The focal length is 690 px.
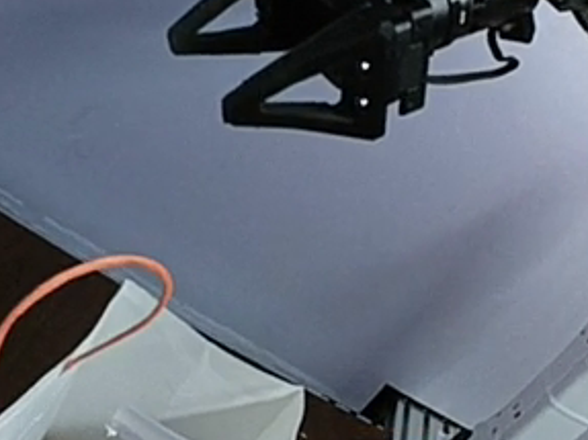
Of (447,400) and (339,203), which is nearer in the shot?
(339,203)

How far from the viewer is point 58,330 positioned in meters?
0.657

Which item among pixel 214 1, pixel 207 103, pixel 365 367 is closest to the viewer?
pixel 214 1

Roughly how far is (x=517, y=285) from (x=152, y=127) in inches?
17.22

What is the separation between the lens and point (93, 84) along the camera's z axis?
72.7 cm

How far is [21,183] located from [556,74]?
62.2cm

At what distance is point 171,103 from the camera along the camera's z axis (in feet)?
2.360

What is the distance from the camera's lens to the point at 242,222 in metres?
0.765

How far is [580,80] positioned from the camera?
0.625m

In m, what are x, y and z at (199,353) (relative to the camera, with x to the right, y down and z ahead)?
(-0.050, 0.070, 0.357)

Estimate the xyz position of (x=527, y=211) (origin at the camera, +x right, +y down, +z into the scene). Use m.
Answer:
(0.245, -0.009, 0.697)

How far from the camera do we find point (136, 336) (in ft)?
1.164

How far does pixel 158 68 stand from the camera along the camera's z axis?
70.4 cm

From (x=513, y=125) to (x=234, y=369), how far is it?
0.428m

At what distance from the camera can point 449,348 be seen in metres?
0.790

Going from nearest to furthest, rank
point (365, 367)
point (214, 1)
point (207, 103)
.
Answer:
point (214, 1) < point (207, 103) < point (365, 367)

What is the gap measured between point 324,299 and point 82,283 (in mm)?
274

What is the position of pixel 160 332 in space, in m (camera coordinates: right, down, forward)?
(-0.070, 0.059, 0.353)

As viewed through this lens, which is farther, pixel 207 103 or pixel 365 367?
pixel 365 367

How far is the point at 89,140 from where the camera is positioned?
757mm

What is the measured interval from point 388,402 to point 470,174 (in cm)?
31.1

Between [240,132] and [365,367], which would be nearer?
[240,132]

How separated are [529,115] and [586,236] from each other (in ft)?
0.498
